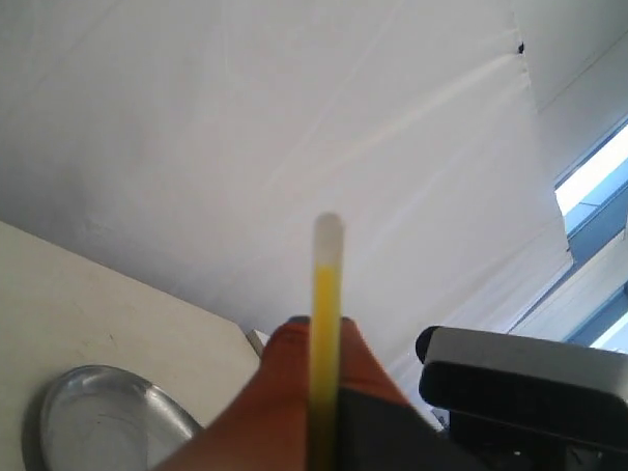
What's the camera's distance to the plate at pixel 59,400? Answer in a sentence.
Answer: Its depth is about 51.1 cm.
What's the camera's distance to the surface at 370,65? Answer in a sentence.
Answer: Its depth is about 106.1 cm.
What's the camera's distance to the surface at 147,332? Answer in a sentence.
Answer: Its depth is about 80.4 cm.
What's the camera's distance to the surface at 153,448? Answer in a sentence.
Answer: Its depth is about 59.1 cm.
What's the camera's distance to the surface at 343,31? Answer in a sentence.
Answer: Its depth is about 97.1 cm.
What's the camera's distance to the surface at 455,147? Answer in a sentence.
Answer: Its depth is about 141.3 cm.
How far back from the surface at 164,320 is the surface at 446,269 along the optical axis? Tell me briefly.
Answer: Around 96.3 cm deeper.
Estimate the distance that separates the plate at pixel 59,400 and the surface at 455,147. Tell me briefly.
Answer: About 117.9 cm apart.
